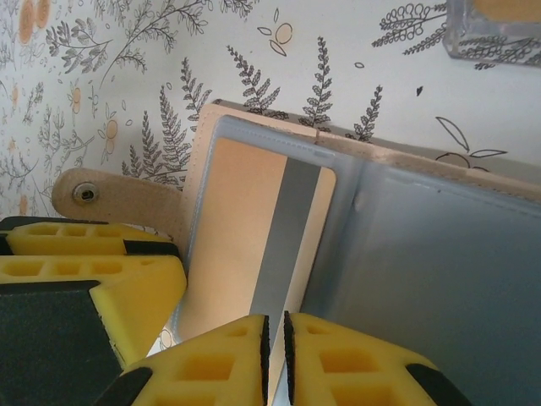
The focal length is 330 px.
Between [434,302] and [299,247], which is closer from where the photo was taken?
[434,302]

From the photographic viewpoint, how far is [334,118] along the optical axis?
104 mm

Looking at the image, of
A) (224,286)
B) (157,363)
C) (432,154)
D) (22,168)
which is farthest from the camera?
(22,168)

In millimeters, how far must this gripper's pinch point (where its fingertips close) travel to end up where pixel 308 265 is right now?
21

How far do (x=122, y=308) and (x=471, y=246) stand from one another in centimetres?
10.1

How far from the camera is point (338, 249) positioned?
0.097 m

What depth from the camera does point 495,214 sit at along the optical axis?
0.072 metres

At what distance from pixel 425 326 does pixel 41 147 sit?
0.983 feet

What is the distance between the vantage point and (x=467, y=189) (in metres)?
0.076

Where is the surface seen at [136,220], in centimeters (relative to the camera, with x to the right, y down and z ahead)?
(-6.0, 0.8, 14.4)

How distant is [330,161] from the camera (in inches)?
3.81

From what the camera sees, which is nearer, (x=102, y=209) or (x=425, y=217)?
(x=425, y=217)

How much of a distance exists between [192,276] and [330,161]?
0.253 ft

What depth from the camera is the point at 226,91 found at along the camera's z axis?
0.134 m

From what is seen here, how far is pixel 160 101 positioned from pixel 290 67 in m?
0.078

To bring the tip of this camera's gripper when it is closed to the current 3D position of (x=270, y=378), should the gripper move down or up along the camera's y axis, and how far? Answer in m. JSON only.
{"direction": "down", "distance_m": 0.023}

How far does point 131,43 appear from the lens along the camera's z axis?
180 millimetres

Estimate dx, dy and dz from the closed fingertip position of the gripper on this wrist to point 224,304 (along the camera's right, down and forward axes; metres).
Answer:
(-0.019, 0.002, 0.031)

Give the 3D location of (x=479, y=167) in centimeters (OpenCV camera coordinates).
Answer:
(5.1, -0.9, 8.0)

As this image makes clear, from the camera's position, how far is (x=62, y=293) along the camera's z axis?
0.094 metres

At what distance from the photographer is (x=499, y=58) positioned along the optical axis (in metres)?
0.077

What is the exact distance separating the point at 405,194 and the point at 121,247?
0.356ft

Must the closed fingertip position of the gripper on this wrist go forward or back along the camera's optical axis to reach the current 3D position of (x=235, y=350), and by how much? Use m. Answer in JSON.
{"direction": "back", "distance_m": 0.024}

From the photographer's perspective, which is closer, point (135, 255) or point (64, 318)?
point (64, 318)

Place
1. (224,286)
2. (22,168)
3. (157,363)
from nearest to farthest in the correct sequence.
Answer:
(157,363) → (224,286) → (22,168)

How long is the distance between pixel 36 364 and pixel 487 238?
0.125 meters

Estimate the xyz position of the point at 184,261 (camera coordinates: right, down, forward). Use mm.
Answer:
(-38, 25, 141)
